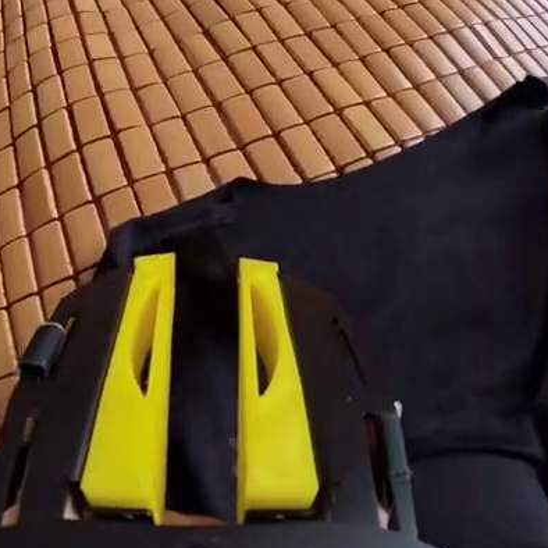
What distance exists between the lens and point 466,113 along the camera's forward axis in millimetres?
253

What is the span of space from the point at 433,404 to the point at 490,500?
0.178ft

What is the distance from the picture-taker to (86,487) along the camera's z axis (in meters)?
0.058

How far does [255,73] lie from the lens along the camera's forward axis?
9.99 inches

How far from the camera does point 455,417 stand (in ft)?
0.576

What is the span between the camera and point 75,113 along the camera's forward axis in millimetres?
232

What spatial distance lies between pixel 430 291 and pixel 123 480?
0.600ft

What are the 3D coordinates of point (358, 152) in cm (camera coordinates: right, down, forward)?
(5.4, -7.4, 23.6)

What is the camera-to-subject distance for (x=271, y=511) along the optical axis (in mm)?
62

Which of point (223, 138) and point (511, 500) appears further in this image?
point (223, 138)

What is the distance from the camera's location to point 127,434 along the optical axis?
0.067m

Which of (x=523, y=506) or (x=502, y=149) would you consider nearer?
(x=523, y=506)

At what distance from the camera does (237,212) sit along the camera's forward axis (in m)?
0.209

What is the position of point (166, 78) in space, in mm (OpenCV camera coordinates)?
(-73, -138, 250)

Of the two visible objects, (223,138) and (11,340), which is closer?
(11,340)

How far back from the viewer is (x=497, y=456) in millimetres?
163

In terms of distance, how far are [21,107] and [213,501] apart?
0.286 m

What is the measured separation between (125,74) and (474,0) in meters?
0.334

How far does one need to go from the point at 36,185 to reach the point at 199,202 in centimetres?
11.1

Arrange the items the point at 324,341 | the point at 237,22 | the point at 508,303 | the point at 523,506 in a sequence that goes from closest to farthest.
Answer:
1. the point at 324,341
2. the point at 523,506
3. the point at 508,303
4. the point at 237,22

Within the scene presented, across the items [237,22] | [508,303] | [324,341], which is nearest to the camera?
[324,341]

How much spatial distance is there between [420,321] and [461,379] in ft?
0.118

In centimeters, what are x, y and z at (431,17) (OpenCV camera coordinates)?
(14.6, -21.8, 28.8)
